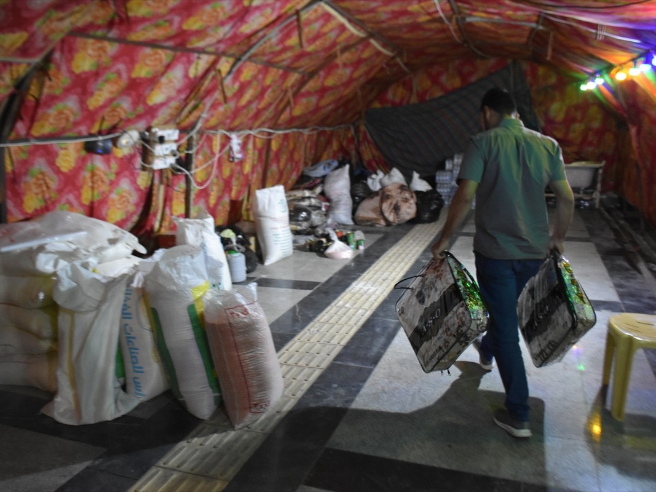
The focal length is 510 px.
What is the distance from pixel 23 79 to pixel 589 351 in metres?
3.60

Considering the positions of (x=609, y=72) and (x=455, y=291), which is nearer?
(x=455, y=291)

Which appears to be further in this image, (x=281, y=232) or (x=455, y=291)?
(x=281, y=232)

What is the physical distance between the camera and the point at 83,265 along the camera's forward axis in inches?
97.6

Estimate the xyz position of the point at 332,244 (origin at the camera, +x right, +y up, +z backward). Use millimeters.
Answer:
(43, 16, -5172)

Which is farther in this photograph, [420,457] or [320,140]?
[320,140]

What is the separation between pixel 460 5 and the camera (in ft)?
14.7

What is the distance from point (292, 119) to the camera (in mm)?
6644

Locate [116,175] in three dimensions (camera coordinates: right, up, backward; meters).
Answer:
(-1.67, 0.56, -4.08)

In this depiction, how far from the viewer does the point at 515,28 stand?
539cm

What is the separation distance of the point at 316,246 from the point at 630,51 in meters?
3.16

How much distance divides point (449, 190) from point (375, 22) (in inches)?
162

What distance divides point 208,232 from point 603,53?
3572 millimetres

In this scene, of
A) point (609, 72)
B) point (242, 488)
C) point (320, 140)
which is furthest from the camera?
point (320, 140)

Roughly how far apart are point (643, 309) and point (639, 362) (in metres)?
0.94

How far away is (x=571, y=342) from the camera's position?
2.00 metres

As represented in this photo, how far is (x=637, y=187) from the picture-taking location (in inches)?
254

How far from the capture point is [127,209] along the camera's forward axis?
4312 mm

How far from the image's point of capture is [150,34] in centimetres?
323

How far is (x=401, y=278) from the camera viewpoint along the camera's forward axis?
4.35m

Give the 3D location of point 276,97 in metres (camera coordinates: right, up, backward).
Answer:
(-0.56, 1.63, -5.66)

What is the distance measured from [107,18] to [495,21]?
3.62 m

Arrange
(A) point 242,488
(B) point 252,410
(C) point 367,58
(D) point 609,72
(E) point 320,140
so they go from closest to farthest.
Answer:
(A) point 242,488, (B) point 252,410, (D) point 609,72, (C) point 367,58, (E) point 320,140
